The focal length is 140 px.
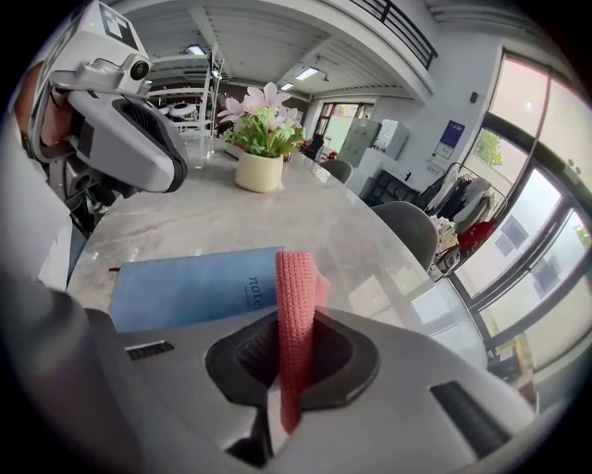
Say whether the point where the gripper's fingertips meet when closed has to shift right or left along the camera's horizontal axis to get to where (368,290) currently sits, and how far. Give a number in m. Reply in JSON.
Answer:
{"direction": "right", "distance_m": 0.112}

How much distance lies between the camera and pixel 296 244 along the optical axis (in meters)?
0.215

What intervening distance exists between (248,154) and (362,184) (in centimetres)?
293.6

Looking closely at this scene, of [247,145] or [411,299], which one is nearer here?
[411,299]

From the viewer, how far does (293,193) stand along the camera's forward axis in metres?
0.349

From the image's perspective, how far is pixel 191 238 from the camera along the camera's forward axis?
166mm

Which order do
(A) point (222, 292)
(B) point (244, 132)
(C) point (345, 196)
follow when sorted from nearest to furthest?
(A) point (222, 292)
(B) point (244, 132)
(C) point (345, 196)

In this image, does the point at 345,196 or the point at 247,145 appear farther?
the point at 345,196

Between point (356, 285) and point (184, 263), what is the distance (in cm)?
22.6

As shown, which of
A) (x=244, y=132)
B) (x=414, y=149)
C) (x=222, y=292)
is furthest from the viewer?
(x=414, y=149)

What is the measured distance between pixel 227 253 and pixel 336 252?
6.56 inches

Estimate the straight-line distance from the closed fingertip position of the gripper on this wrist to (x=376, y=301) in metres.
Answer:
0.146

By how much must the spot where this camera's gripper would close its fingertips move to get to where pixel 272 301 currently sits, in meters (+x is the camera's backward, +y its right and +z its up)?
(-0.029, -0.020, -0.015)

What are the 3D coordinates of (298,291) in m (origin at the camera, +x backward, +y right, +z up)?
(-0.076, 0.000, -0.032)

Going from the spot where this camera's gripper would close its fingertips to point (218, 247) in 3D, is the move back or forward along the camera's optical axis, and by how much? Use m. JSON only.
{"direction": "forward", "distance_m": 0.063}

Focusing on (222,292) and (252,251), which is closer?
(222,292)

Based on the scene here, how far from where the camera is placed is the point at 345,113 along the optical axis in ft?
10.571

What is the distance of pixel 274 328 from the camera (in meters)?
0.076

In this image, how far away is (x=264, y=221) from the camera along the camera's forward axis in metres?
0.234

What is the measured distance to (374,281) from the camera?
0.667ft

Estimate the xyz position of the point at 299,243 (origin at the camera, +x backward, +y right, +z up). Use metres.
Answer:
(-0.219, 0.001, -0.014)

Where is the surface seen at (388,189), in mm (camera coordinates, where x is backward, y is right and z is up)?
(-2431, 1808, 919)

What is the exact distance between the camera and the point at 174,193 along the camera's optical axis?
0.219m

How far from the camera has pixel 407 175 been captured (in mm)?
2124

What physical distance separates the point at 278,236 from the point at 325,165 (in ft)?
2.576

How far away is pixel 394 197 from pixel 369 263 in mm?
2816

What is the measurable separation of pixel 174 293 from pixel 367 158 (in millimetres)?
3285
